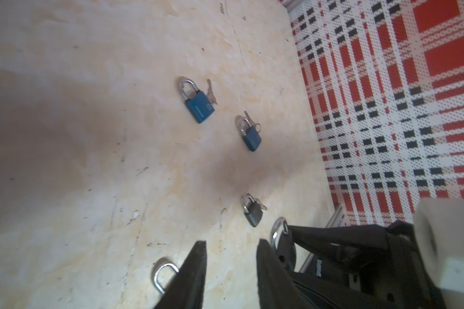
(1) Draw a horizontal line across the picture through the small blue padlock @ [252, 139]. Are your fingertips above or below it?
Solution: below
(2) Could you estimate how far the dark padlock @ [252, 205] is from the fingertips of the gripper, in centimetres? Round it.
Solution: 23 cm
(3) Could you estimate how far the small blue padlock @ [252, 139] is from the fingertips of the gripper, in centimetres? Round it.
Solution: 26 cm
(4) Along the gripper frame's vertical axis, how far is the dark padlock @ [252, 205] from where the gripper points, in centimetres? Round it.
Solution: 14 cm down
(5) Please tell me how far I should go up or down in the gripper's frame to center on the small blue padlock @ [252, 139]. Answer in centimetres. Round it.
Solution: 5 cm down
